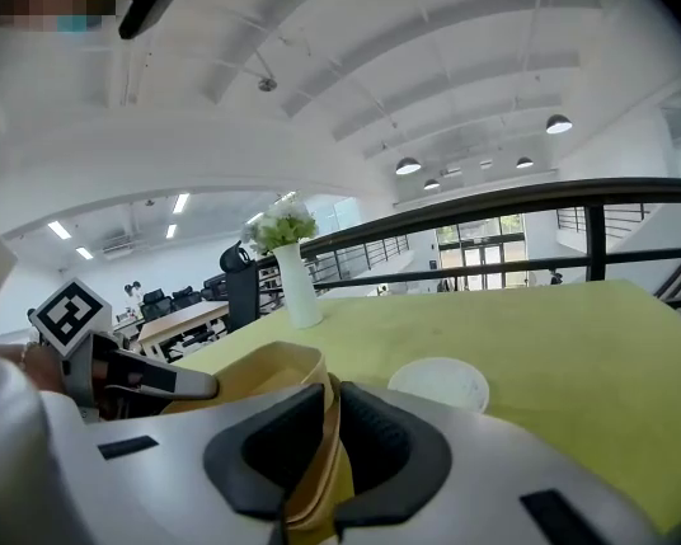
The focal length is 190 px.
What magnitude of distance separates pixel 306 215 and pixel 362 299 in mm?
336

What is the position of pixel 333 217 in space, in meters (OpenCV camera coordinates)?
(-0.203, -1.625, 5.605)

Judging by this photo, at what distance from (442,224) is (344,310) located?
431 mm

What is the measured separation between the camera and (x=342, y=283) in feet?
3.069

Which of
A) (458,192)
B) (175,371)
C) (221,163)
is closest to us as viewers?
(175,371)

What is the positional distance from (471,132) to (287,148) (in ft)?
13.887

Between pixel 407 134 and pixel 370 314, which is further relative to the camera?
pixel 407 134

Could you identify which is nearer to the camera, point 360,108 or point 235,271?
point 235,271

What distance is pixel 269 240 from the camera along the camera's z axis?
485 mm

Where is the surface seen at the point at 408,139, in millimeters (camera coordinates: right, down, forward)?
(1625, -3201, 4002)

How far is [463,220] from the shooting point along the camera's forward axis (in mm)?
552

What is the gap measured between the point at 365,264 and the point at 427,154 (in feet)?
11.266

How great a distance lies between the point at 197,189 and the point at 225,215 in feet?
7.824

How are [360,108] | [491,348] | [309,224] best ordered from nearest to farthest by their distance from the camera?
[491,348], [309,224], [360,108]

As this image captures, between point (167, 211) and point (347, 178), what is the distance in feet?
13.741

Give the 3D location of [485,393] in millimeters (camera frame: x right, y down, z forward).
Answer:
(137, 110, 134)

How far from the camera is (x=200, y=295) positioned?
265.1cm

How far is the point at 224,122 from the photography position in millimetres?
2264

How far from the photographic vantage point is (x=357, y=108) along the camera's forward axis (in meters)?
3.188

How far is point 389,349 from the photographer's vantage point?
323 millimetres

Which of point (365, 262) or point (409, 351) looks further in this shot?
point (365, 262)

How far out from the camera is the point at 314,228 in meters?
0.503

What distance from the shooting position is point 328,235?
0.866m
